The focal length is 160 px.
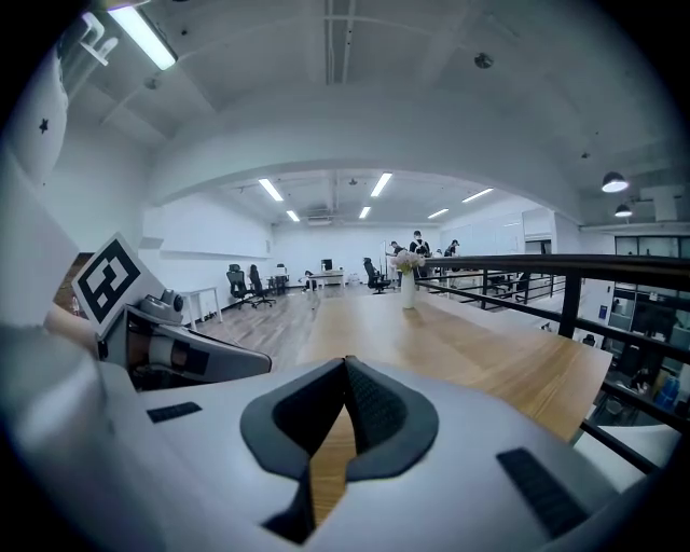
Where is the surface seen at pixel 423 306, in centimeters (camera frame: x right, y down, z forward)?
(39.8, 15.6, 79.7)

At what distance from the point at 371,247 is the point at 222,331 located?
4.771 m

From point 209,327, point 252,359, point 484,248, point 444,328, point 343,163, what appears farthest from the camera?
point 484,248

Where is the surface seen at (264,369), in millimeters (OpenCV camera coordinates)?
(-73, 82, 124)

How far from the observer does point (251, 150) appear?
1.415m

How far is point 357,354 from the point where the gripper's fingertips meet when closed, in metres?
0.345

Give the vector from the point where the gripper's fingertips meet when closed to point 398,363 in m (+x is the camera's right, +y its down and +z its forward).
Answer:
(0.130, 0.155, 0.246)

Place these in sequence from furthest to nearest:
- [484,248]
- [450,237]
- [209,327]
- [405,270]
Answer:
1. [450,237]
2. [484,248]
3. [209,327]
4. [405,270]

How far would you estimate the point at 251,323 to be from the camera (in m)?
2.705

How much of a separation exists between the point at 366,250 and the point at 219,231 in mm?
4361

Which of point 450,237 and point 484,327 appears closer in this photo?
point 484,327

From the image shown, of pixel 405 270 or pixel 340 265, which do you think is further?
pixel 340 265

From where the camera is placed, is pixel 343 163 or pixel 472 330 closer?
pixel 472 330

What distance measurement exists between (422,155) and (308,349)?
88.43 inches

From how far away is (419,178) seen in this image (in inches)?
145.49

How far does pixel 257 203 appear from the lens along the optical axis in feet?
14.307

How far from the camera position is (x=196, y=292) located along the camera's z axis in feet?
7.116

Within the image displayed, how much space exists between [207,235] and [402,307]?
4.069m

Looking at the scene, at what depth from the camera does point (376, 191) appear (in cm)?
368.4

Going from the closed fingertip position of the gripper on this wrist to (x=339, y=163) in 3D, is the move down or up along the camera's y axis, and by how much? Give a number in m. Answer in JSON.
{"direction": "up", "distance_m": 1.324}

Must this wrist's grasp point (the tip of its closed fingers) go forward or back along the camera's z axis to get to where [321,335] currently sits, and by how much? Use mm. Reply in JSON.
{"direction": "forward", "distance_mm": 436}

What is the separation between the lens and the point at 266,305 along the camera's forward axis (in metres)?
4.057

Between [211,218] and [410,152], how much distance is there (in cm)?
406.1

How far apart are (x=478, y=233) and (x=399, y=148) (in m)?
4.140

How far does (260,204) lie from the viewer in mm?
4508

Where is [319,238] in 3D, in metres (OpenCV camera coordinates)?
(-0.931, -1.302, 5.399)

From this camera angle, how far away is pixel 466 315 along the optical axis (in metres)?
0.601
